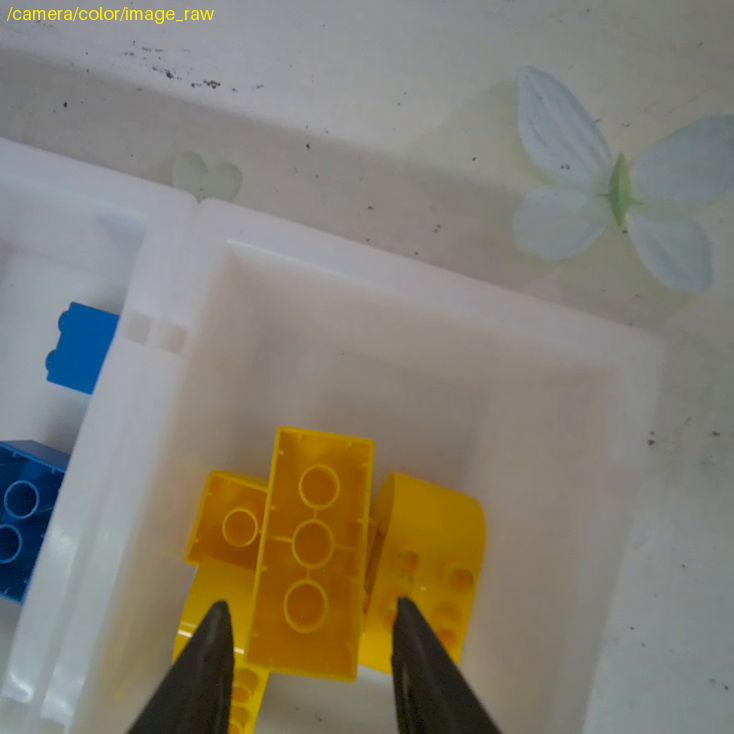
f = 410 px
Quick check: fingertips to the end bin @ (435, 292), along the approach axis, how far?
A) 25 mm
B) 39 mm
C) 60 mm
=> B)
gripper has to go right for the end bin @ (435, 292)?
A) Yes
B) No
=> A)
